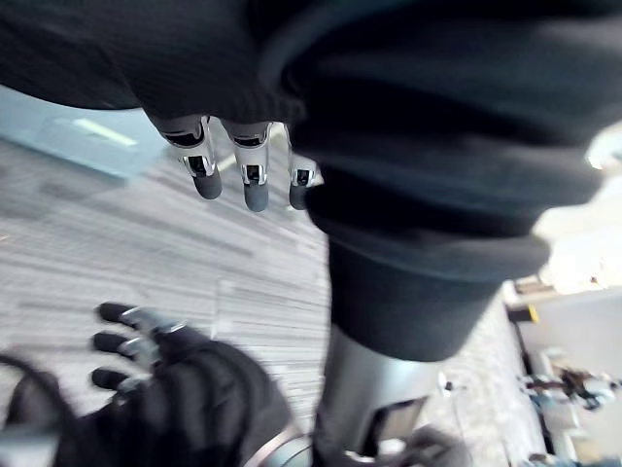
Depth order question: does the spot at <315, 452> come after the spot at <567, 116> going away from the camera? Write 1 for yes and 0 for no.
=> 1
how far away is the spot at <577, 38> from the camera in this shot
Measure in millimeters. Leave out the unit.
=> 53
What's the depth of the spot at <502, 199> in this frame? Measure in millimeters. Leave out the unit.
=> 72
